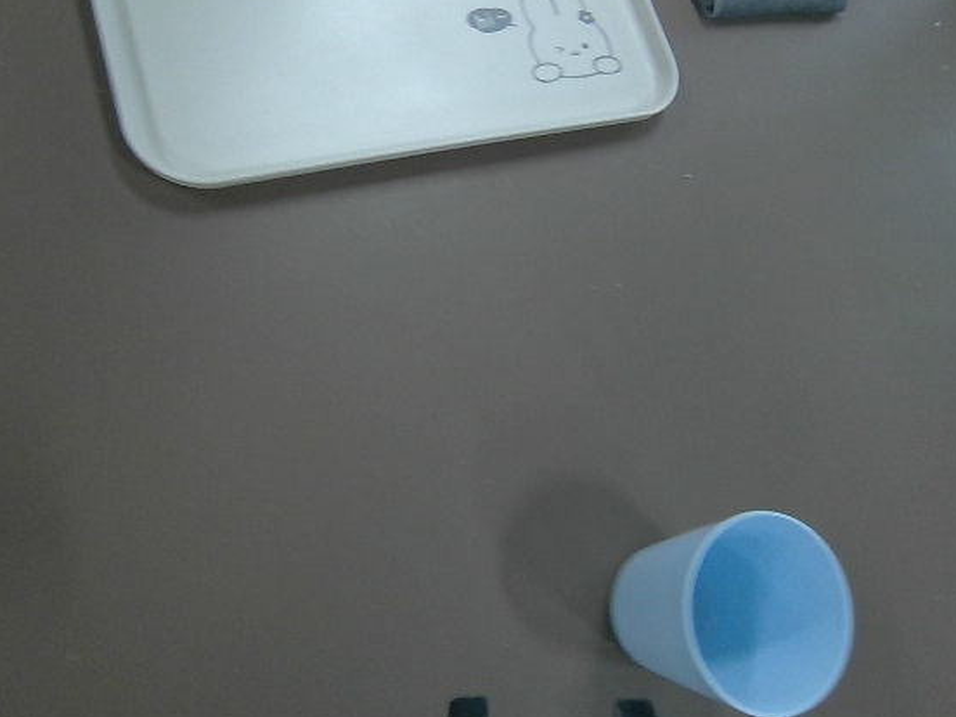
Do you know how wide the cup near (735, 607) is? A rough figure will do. 10 centimeters
